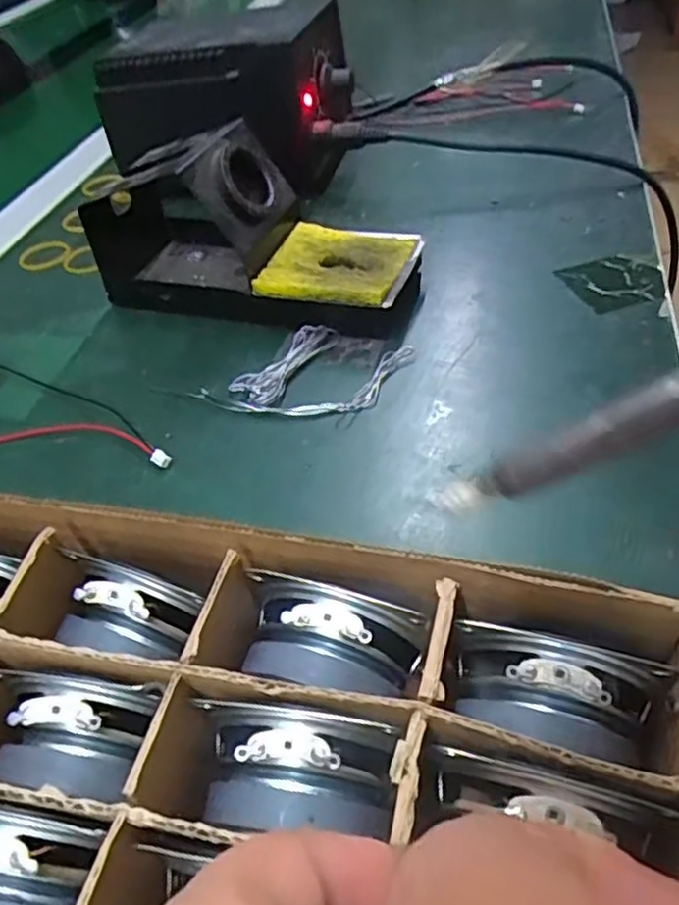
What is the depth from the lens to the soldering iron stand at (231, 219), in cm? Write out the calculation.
Opposite edges: (77, 210), (422, 252)
Real size across the line of sight ≈ 17.4 cm
Apparent size = √((422 - 77)² + (252 - 210)²) = 348 px
Focal length ≈ 680 px
Depth = focal length · real size / apparent size = 680 · 17.4 / 348 = 34.0 cm
